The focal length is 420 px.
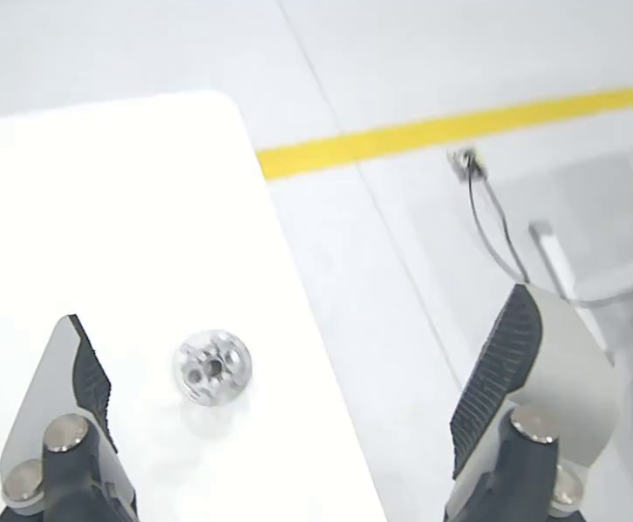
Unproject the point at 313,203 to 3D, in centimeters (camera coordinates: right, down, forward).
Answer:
(-1.8, -12.2, 103.7)

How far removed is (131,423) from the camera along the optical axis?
0.326 metres

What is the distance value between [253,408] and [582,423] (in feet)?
1.028

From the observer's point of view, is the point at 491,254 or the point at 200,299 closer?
the point at 200,299

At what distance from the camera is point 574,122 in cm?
146.2

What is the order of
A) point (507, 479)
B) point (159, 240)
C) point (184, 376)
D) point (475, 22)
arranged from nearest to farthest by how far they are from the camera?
point (507, 479)
point (184, 376)
point (159, 240)
point (475, 22)

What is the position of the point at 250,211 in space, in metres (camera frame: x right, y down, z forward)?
(-0.069, -0.041, 0.413)

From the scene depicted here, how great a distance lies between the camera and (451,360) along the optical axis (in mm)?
982

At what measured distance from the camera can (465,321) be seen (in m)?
1.030

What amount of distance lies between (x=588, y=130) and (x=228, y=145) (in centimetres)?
150.5

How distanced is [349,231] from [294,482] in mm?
735

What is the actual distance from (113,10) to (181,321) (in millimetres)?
1165

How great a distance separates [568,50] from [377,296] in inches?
55.11

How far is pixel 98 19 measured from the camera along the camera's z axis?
3.655 ft

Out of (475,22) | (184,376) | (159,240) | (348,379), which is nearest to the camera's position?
(184,376)

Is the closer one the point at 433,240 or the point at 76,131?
the point at 76,131

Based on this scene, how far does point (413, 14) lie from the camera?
57.49 inches

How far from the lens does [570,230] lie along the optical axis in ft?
4.107

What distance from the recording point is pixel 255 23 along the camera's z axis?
1251mm

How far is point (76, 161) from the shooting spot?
380mm

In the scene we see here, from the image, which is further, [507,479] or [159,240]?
[159,240]

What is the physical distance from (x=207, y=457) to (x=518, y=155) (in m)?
1.296

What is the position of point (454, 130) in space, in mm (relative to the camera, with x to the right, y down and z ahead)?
(405, -374, 1274)
